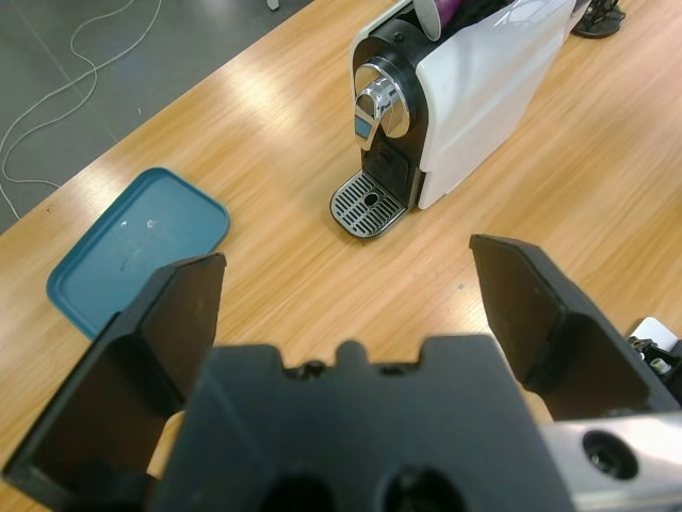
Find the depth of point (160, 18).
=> 165.6 cm
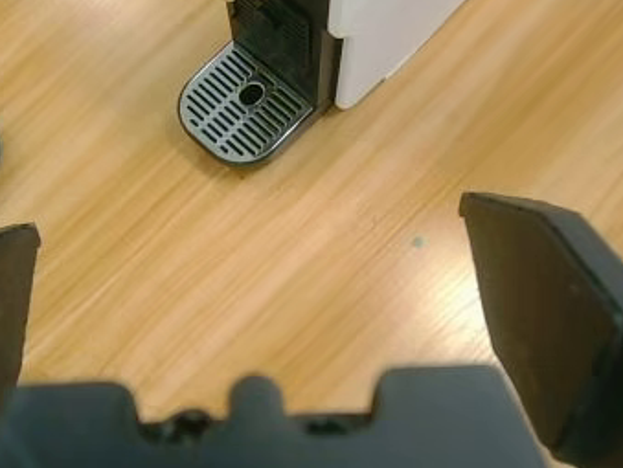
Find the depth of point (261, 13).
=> 34.5 cm
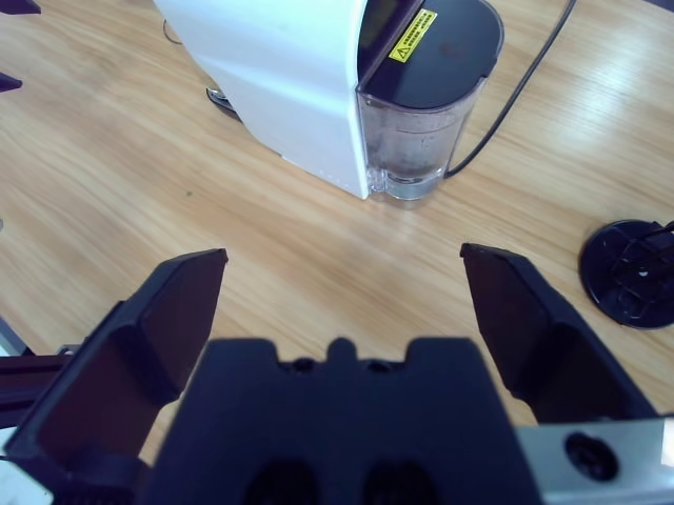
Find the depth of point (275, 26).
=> 20.1 cm
